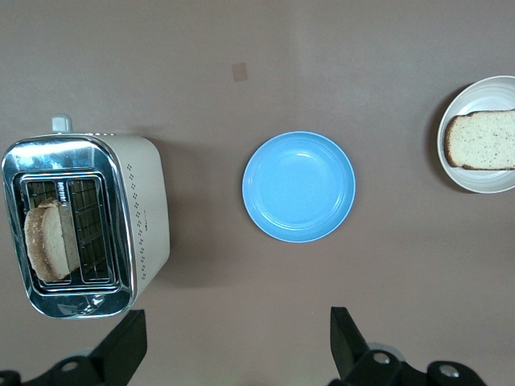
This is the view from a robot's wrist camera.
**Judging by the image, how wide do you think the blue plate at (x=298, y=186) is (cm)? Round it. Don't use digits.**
Twenty centimetres.

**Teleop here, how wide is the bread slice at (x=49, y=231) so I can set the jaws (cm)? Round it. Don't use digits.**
Six centimetres.

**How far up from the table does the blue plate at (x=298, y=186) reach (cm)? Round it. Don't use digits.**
Two centimetres.

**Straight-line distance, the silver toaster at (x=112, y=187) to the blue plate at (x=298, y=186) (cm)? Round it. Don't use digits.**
Thirty-one centimetres.

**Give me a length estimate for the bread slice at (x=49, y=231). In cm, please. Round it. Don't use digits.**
Ten centimetres.

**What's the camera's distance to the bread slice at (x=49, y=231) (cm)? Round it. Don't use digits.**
Thirty-seven centimetres.

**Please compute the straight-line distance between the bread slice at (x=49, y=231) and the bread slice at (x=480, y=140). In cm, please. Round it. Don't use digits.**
Sixty-seven centimetres.

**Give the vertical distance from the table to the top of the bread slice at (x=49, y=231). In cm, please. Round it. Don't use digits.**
Twenty-three centimetres.

